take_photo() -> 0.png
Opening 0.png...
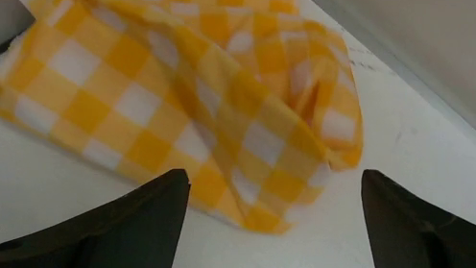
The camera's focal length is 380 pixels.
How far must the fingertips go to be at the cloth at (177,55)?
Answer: approximately 14.7 cm
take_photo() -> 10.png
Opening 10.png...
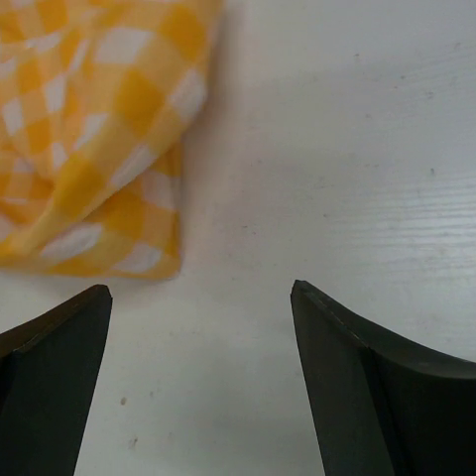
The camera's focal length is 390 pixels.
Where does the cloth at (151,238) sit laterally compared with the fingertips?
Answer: 3.2 cm to the left
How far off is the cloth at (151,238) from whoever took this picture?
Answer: approximately 23.6 cm
